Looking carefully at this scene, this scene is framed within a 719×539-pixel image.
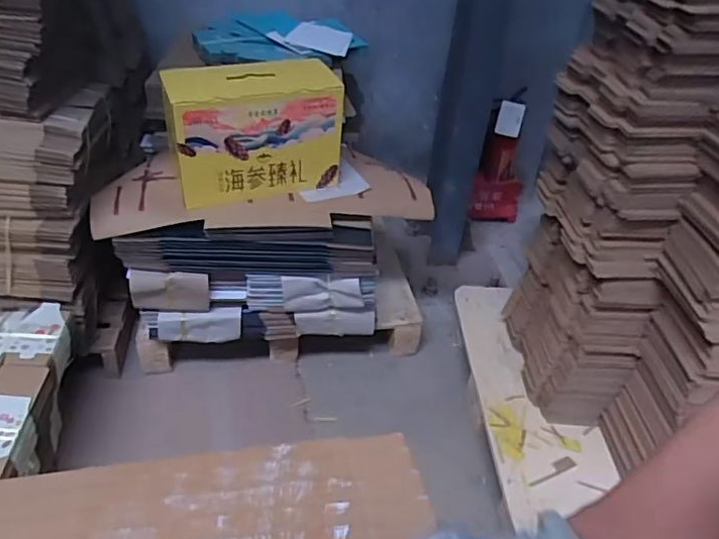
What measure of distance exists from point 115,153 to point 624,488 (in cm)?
161.5

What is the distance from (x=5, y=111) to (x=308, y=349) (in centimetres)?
99.3

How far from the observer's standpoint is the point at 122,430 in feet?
4.87

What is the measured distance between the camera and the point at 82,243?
51.02 inches

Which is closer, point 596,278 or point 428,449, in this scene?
point 596,278

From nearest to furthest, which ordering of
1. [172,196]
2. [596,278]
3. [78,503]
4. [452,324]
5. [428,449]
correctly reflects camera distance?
1. [78,503]
2. [596,278]
3. [172,196]
4. [428,449]
5. [452,324]

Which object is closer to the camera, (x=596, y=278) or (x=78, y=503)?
(x=78, y=503)

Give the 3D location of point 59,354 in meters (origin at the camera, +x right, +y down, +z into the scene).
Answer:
(-0.696, 0.198, 1.286)

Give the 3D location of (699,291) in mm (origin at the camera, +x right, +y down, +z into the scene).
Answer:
(608, 38, 1068)

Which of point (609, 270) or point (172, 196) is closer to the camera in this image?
point (609, 270)

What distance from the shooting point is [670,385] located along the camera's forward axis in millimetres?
1238

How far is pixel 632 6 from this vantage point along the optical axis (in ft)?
3.85

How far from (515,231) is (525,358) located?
109.5cm

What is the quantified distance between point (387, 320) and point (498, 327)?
0.35 metres

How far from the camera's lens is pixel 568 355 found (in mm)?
1376

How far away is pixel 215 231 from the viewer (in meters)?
1.31

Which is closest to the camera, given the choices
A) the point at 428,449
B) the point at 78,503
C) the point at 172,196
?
the point at 78,503

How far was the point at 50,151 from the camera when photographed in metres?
1.19

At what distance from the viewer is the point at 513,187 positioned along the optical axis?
7.978ft

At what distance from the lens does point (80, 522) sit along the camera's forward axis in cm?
49.2

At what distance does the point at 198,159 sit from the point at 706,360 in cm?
111.9

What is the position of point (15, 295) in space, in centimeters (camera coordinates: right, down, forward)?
(-83.7, 6.3, 134.3)

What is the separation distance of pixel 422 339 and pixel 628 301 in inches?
27.60
